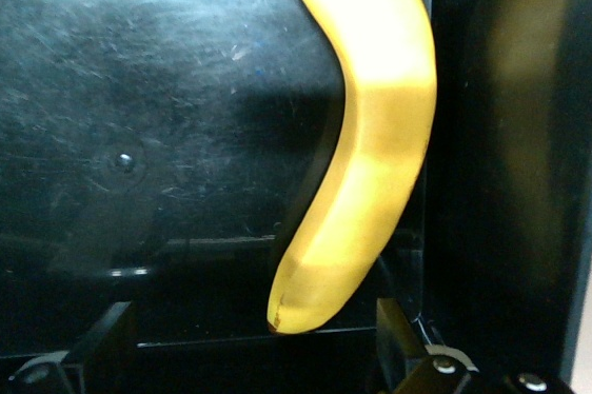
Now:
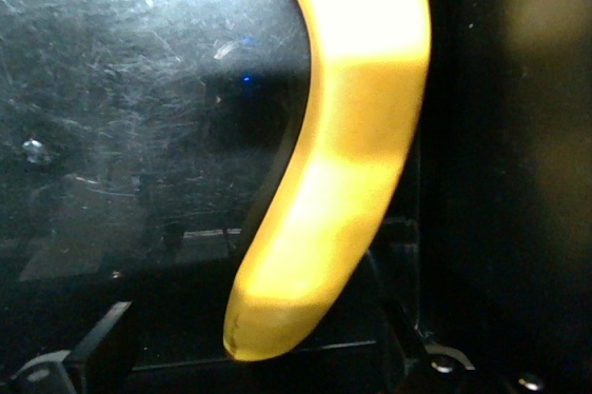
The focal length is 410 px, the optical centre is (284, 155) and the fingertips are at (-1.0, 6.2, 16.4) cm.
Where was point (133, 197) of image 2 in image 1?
[198, 201]
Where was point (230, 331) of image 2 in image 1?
[276, 304]
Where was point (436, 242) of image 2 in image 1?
[437, 245]
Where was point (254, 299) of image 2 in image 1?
[307, 270]
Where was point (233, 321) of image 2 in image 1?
[279, 296]
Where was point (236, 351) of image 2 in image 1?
[279, 323]
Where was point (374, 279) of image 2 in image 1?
[384, 277]
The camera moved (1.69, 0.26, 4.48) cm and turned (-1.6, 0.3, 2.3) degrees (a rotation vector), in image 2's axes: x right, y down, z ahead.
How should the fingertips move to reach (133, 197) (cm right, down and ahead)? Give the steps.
In image 1: (198, 201)
Lens distortion: small
Without the rotation = (198, 201) rotated by (1.6, -0.3, -2.3) degrees = (198, 193)
Shift in x = 198 - 133 = 65 px
Pixels from centre = 198 - 284 = -86 px
Depth = (focal length * move right - pixels from centre * move ahead) / shift = (410 * 1.69 - (-86) * 4.48) / 65 = (692.9 - (-385.28)) / 65 = 1078.18 / 65 = 16.6 cm
Right of the camera = (x - centre x) * depth / focal length = (133 - 284) * 16.6 / 410 = -6.1 cm
Down from the camera = (y - centre y) * depth / focal length = (197 - 155) * 16.6 / 410 = 1.7 cm
Offset = (right, down, depth) - fingertips = (-6.1, 1.7, 16.6) - (-1.0, 6.2, 16.4) = (-5.1, -4.5, 0.2) cm
Between the fingers? no
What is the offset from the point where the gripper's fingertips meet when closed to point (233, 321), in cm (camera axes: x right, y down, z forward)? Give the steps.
In image 1: (279, 296)
Lens distortion: small
Without the rotation = (279, 296) rotated by (1.6, -0.3, -2.3) degrees = (282, 283)
Shift in x = 282 - 233 = 49 px
Pixels from centre = 282 - 284 = -2 px
Depth = (focal length * move right - pixels from centre * move ahead) / shift = (410 * 1.69 - (-2) * 4.48) / 49 = (692.9 - (-8.96)) / 49 = 701.86 / 49 = 14.3 cm
Right of the camera = (x - centre x) * depth / focal length = (233 - 284) * 14.3 / 410 = -1.8 cm
Down from the camera = (y - centre y) * depth / focal length = (321 - 155) * 14.3 / 410 = 5.8 cm
Offset = (right, down, depth) - fingertips = (-1.8, 5.8, 14.3) - (-1.0, 6.2, 16.4) = (-0.8, -0.4, -2.1) cm
Between the fingers? yes
